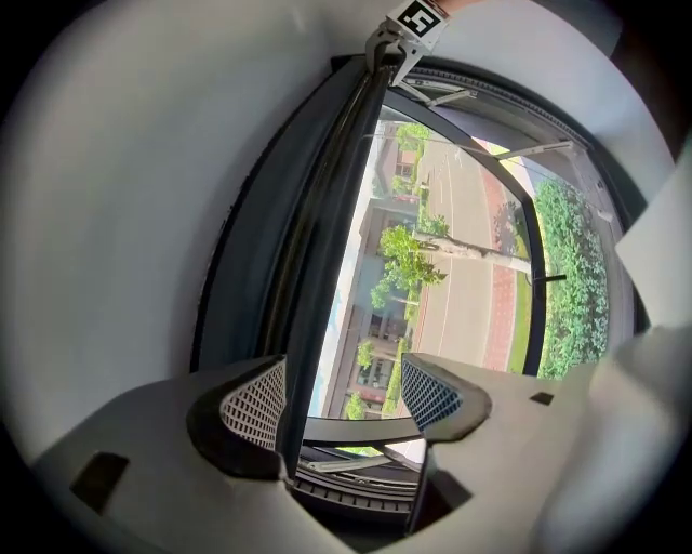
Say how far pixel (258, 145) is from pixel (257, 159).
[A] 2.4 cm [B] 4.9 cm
A
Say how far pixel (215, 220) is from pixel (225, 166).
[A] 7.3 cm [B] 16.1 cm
A
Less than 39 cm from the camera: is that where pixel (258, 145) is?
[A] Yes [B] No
A
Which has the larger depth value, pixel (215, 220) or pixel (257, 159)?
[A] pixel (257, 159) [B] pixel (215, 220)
A
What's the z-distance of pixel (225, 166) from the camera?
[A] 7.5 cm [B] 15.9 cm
B
